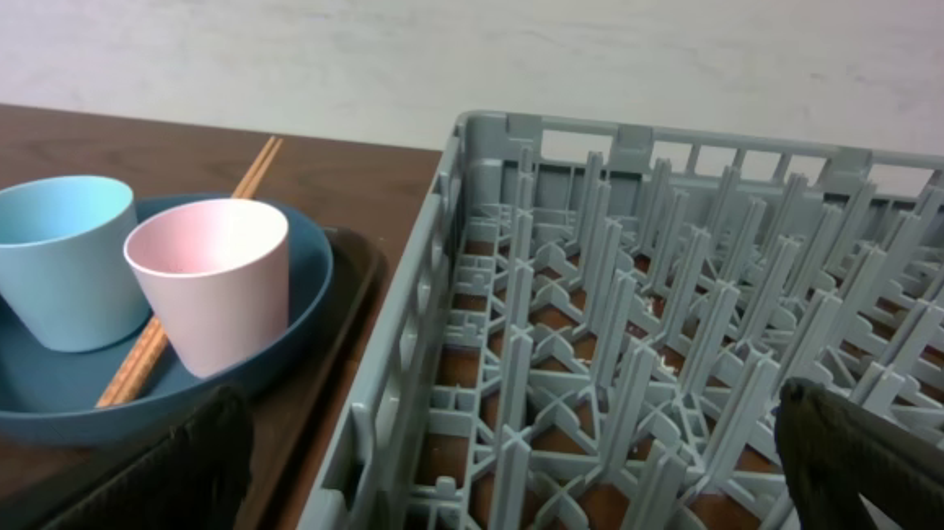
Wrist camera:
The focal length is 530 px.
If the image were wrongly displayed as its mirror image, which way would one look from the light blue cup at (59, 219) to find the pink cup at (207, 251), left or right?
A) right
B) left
B)
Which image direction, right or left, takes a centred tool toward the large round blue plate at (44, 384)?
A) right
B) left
B)
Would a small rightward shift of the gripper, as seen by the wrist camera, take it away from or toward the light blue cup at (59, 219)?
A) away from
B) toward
A)
